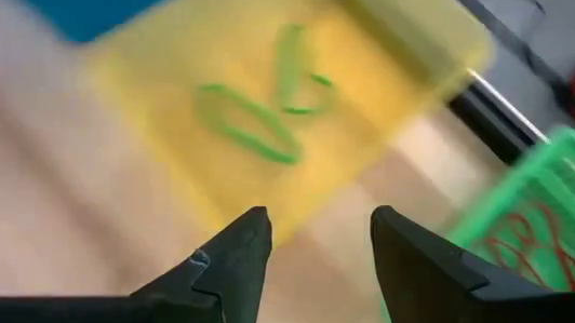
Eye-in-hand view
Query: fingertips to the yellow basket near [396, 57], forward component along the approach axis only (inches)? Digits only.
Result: 6.7
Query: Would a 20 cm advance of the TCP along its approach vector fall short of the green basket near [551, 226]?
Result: no
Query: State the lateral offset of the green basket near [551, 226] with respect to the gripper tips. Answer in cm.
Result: right: 16.3
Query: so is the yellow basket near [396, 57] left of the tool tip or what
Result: no
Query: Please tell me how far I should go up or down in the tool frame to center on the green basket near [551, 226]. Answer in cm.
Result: down: 6.5
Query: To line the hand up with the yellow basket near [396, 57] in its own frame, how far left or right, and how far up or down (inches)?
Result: right: 2.5, up: 1.5
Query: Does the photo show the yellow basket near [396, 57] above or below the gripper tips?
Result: above
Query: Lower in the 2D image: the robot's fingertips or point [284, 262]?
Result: point [284, 262]
